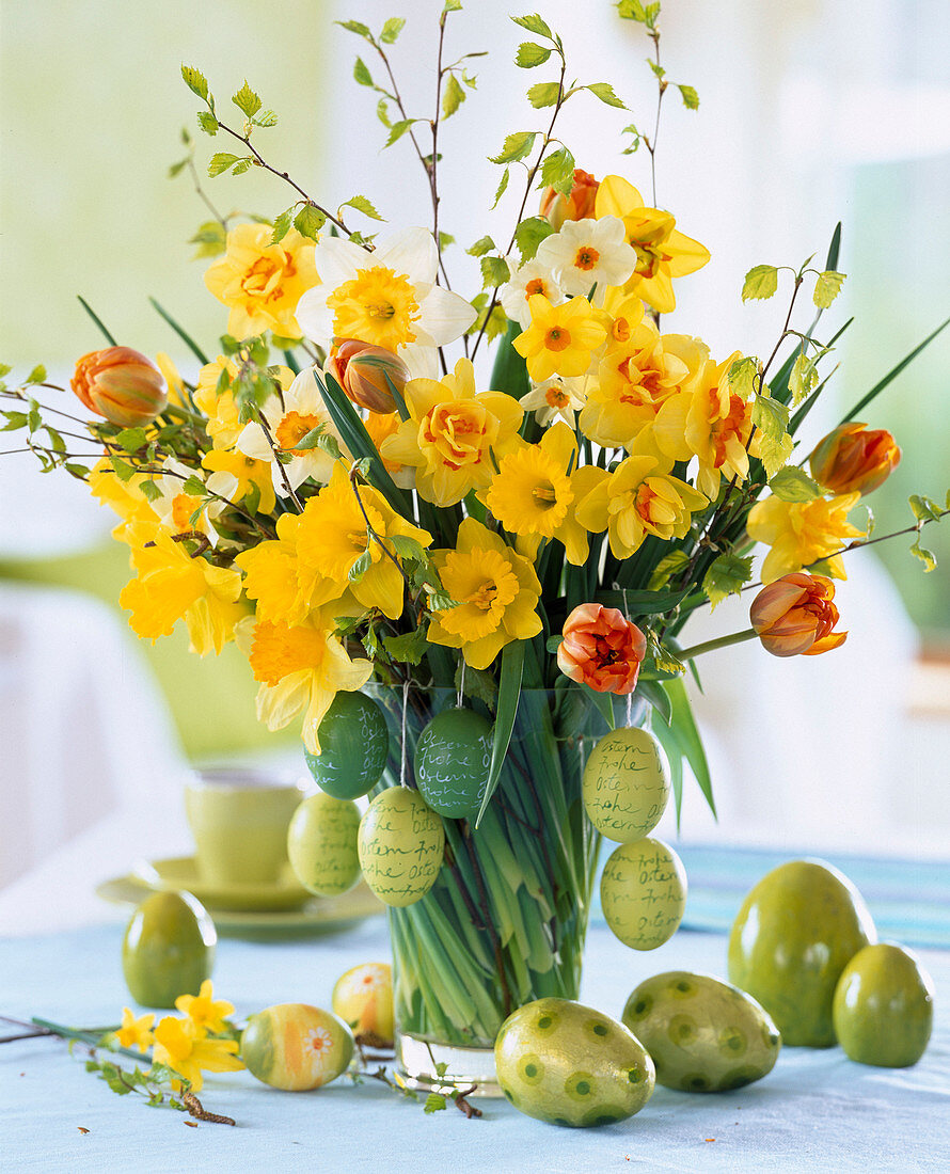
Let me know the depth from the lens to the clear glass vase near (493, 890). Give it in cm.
93.5
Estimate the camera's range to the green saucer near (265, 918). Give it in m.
1.227
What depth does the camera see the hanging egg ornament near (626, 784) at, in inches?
35.4
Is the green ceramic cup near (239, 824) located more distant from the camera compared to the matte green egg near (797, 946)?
Yes
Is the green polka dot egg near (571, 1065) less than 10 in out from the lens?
No
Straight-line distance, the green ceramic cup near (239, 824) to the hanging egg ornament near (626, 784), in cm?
41.6
